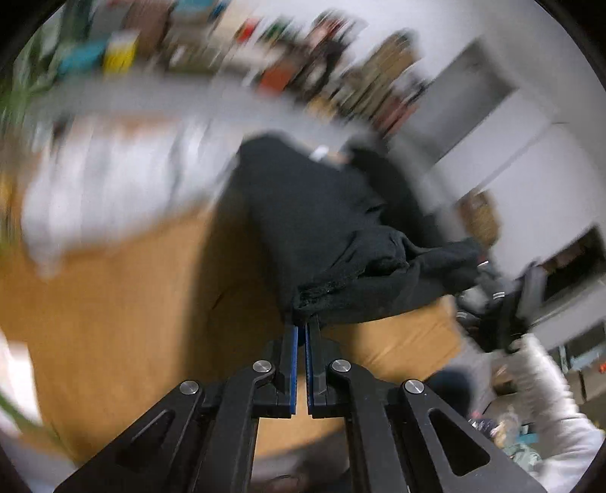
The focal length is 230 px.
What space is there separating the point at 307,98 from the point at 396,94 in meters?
1.209

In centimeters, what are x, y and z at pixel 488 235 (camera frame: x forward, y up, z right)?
(244.0, 28.3, 259.5)

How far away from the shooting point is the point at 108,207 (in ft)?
0.849

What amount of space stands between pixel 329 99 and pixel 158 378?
2.591 m

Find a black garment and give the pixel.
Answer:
(322, 212)

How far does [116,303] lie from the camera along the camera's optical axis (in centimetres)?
24.2

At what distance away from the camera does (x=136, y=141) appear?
32.4cm

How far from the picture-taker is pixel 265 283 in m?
0.370

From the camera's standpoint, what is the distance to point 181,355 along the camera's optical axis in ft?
0.854

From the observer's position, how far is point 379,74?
6.594 feet

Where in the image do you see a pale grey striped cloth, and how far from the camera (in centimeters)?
(114,182), 26.9 centimeters

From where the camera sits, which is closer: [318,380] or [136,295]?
[318,380]

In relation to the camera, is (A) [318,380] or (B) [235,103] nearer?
(A) [318,380]

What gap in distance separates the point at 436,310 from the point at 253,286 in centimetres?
55.2

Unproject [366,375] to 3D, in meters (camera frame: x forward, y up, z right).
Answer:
(0.072, -0.042, 0.023)

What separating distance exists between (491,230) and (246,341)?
346.7 centimetres

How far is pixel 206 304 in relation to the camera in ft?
1.026

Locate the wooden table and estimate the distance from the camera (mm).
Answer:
(133, 322), 245 mm

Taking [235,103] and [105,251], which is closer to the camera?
[105,251]

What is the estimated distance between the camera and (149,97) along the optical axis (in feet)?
3.698
